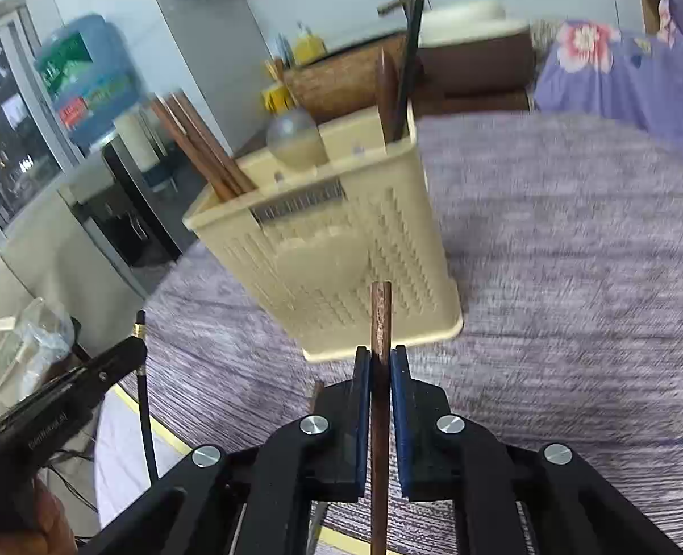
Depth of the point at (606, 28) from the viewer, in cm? 37.5 cm
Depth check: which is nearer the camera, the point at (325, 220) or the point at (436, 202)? the point at (325, 220)
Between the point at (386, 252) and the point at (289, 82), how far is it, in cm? 73.7 cm
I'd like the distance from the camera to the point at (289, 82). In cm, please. 75.0 cm
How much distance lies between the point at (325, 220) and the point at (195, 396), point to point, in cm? 23.8 cm
